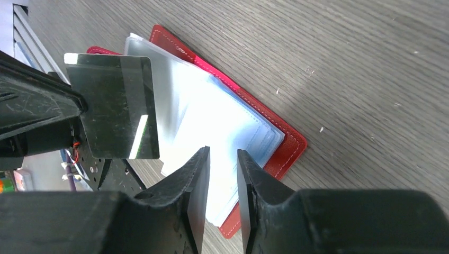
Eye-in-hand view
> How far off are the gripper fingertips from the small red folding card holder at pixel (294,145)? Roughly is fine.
Around 5cm, I'd say.
